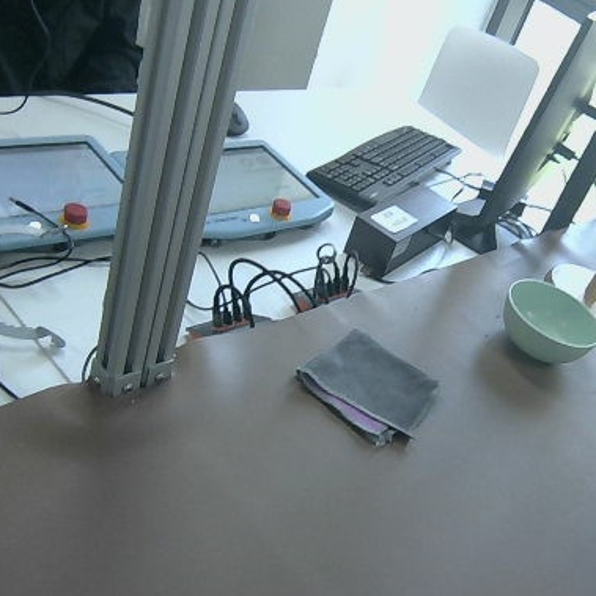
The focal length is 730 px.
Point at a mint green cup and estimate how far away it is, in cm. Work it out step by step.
Position in the image: (549, 324)
Edge pixels: (505, 302), (593, 346)
Size in pixels = √((593 − 505)² + (346 − 302)²) = 98 px
Actual size ≈ 13.3 cm
Distance = focal length × actual size / size in pixels = 730 × 13.3 / 98 = 99.1 cm
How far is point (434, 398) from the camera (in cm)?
81.1
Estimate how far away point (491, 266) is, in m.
1.107
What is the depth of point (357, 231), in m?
1.156
